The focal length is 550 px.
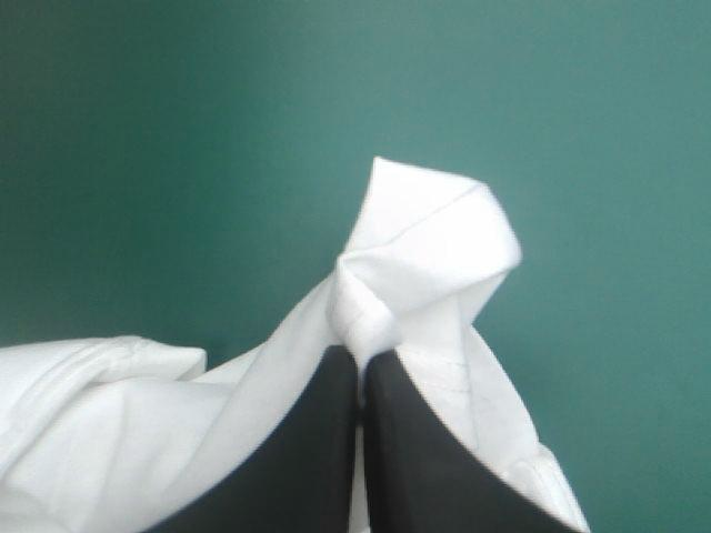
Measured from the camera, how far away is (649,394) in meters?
0.179

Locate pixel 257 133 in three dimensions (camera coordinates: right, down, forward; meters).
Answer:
(-0.035, -0.038, 0.196)

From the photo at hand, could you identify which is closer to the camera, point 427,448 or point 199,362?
point 427,448

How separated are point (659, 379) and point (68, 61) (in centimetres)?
23.3

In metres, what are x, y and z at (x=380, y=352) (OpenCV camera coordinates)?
(0.005, 0.023, 0.113)

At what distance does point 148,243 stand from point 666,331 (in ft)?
0.582

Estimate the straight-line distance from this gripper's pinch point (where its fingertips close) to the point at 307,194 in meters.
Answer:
0.087

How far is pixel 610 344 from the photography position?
18.1cm

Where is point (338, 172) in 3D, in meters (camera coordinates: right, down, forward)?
(-0.006, -0.024, 0.193)

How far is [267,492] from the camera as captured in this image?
67 millimetres

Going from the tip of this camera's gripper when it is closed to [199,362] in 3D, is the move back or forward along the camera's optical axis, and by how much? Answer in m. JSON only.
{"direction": "forward", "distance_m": 0.054}

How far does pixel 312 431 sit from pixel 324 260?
0.359ft

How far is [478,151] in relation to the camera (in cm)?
19.0

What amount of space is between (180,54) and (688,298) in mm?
194

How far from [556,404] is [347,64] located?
13.6cm

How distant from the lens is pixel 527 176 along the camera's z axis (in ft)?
0.618

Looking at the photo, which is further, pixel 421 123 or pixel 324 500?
pixel 421 123

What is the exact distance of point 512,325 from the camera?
184 millimetres

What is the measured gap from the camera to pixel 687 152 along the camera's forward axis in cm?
18.5

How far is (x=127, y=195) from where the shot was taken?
198 millimetres

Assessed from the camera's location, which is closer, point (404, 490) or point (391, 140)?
point (404, 490)

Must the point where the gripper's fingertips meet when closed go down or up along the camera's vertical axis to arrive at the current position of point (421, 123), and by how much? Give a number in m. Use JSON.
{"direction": "up", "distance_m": 0.073}

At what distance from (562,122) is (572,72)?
18mm

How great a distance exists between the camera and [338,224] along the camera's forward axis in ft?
0.627

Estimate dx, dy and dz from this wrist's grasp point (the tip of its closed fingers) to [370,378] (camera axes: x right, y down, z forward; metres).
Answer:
(0.002, -0.007, -0.021)
